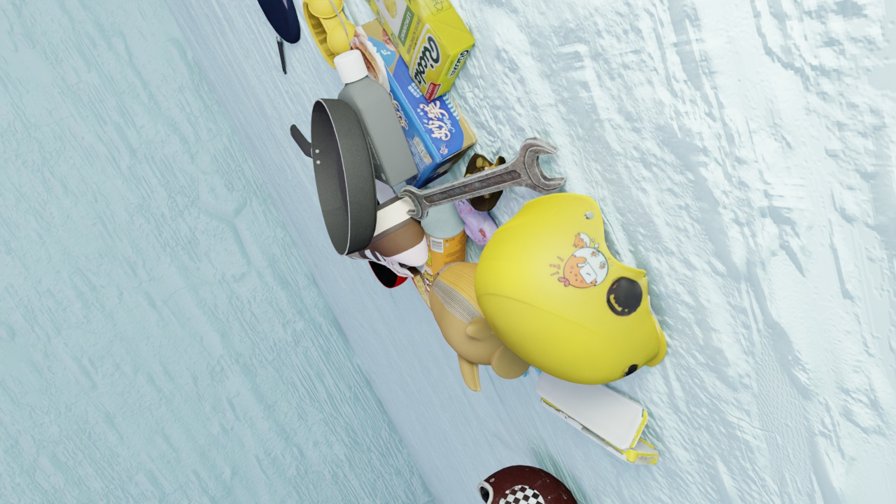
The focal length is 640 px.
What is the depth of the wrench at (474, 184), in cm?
78.0
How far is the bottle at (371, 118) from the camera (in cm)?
85.3
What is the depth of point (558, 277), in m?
0.66
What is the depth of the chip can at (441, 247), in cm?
107.1
